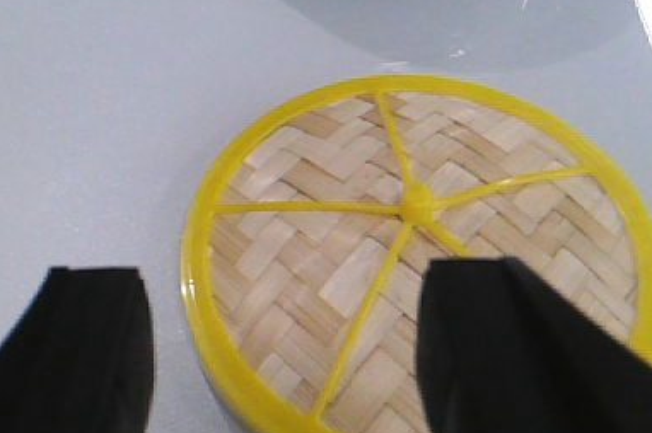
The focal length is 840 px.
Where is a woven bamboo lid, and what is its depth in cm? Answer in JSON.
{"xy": [374, 176], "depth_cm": 39.5}
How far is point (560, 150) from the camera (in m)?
0.41
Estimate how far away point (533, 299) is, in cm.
9.3
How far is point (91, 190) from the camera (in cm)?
44.7
